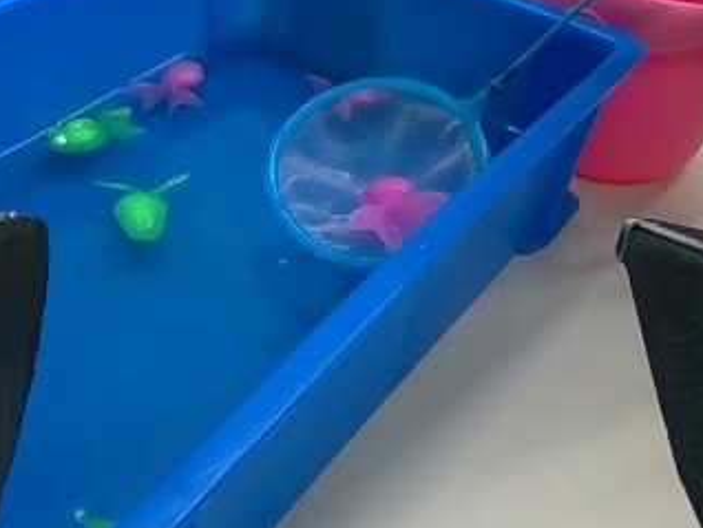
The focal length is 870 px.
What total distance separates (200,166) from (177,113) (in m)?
0.04

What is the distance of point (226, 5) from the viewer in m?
0.39

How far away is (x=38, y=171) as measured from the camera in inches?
13.36

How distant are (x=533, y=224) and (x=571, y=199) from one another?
3.8cm

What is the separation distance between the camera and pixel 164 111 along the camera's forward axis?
1.232 ft

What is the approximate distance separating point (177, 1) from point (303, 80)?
0.236ft

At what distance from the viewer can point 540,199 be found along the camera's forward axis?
12.40 inches

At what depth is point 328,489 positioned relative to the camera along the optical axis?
0.835ft

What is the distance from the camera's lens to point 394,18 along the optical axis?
36.6 centimetres

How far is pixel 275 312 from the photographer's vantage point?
29.4 centimetres

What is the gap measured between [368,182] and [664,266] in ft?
0.81

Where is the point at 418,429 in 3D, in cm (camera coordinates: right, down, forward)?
(2.1, 5.2, 27.5)

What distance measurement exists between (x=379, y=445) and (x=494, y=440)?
38 millimetres

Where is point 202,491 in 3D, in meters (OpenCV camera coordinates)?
(-0.029, 0.044, 0.168)

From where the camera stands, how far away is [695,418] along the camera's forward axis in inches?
3.46

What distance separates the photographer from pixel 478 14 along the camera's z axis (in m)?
0.34

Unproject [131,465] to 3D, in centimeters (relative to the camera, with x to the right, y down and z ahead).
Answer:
(-6.5, 5.9, 25.4)
